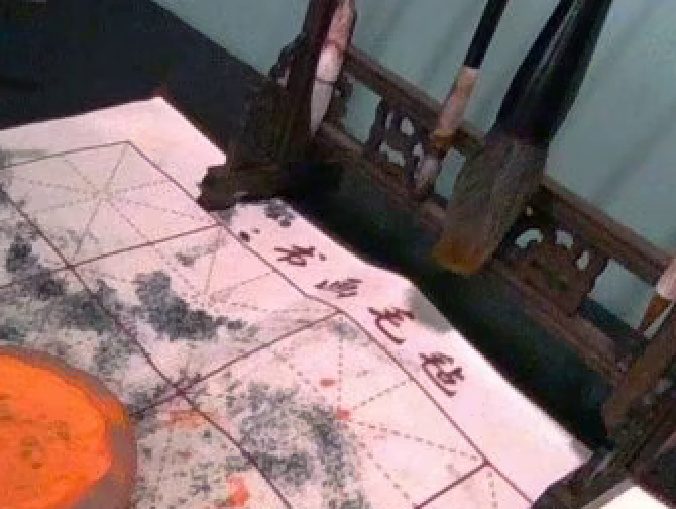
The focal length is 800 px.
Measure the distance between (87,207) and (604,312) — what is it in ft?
0.980

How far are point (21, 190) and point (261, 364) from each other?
18.2 centimetres

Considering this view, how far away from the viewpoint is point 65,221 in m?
0.417

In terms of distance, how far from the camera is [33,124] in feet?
1.607

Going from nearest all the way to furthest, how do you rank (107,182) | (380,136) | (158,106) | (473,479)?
(473,479) → (380,136) → (107,182) → (158,106)

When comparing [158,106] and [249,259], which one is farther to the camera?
[158,106]

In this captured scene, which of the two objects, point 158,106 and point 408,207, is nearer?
point 408,207

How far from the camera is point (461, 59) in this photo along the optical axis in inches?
20.52

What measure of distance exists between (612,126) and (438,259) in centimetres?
15.4

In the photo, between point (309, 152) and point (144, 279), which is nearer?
point (144, 279)

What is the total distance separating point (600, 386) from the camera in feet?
1.365

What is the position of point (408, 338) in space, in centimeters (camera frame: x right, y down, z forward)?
(3.4, 4.2, 39.9)

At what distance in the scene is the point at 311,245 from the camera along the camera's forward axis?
0.457 m

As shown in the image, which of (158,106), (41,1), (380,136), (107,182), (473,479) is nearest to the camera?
(473,479)

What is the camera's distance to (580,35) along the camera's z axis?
0.308 m

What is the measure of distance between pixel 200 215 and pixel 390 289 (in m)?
0.118

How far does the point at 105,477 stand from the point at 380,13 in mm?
385

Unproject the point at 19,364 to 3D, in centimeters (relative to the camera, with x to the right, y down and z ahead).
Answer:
(-12.9, 4.5, 30.8)

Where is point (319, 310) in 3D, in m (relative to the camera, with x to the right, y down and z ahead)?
(-0.010, 0.028, 0.401)

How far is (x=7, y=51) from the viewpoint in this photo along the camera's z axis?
0.562m

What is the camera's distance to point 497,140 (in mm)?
333

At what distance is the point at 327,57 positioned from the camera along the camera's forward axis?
0.418 meters

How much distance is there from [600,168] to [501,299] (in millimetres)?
93
